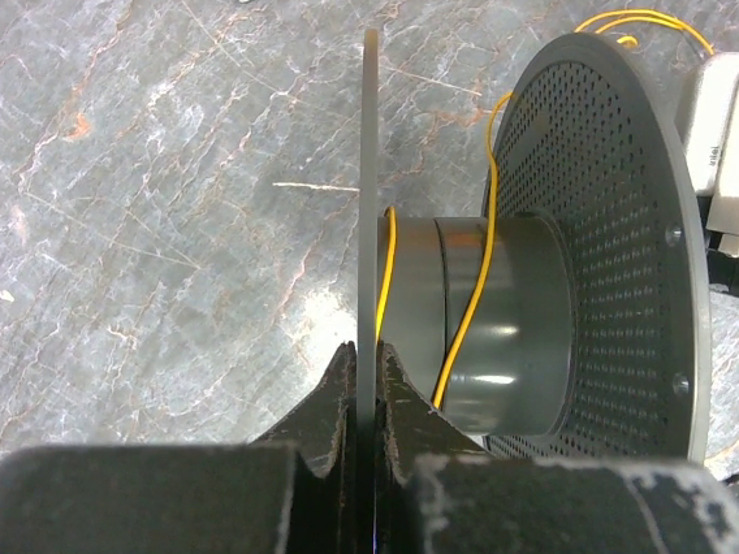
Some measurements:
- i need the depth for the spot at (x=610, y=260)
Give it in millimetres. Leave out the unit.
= 133
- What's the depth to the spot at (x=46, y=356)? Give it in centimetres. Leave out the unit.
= 35.1
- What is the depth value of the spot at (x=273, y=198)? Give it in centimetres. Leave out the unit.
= 33.6
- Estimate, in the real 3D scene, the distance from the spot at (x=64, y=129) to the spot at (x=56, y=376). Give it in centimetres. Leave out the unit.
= 16.8
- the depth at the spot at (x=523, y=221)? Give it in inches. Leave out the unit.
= 7.0
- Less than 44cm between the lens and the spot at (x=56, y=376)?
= yes
